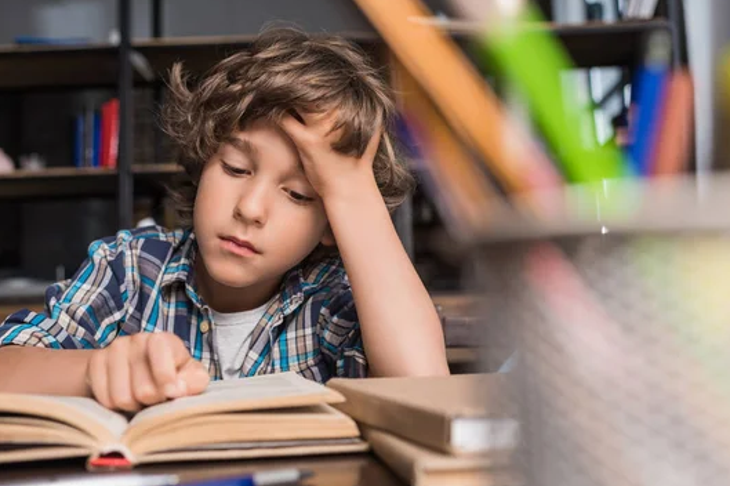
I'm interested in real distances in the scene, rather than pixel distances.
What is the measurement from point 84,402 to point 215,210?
1.38 feet

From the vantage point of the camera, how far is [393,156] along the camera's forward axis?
3.88 feet

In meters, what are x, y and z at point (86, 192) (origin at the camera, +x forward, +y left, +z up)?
(2.89, 1.04, 0.19)

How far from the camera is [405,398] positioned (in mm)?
391

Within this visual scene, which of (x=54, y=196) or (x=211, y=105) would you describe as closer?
(x=211, y=105)

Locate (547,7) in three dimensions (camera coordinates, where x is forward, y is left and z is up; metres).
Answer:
(4.25, -0.98, 1.27)

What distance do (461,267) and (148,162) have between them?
8.83ft

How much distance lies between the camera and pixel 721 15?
646 millimetres

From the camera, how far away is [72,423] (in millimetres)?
399

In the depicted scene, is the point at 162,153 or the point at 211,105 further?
the point at 162,153

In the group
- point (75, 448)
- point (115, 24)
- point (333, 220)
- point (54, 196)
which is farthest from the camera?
point (115, 24)

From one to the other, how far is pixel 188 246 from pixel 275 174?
0.79 ft

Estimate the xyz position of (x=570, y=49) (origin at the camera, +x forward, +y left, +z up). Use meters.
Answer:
(2.51, -0.65, 0.62)

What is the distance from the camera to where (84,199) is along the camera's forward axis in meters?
3.02

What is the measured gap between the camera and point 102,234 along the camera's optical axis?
10.0ft

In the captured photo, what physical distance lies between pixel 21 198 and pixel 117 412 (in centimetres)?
272

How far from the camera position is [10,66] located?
8.55ft

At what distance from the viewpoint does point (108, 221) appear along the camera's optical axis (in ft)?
9.99

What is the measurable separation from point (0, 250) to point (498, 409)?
10.3 feet

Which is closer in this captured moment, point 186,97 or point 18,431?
point 18,431

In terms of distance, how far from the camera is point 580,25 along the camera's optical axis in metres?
2.37

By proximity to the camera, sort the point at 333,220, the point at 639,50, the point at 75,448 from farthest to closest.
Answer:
1. the point at 639,50
2. the point at 333,220
3. the point at 75,448

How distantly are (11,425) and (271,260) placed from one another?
1.60 ft
